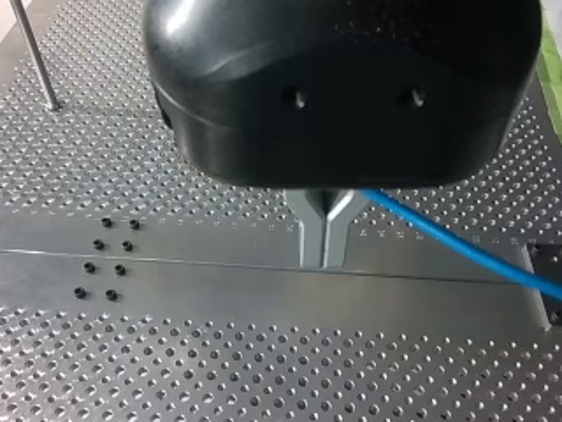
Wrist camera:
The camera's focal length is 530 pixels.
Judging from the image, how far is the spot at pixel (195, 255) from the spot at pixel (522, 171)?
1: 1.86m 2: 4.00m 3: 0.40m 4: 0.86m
3
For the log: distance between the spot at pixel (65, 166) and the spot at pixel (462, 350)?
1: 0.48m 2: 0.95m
1
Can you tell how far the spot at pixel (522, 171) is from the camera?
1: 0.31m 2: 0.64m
2
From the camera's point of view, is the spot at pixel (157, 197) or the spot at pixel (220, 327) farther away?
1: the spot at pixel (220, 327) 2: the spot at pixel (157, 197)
2
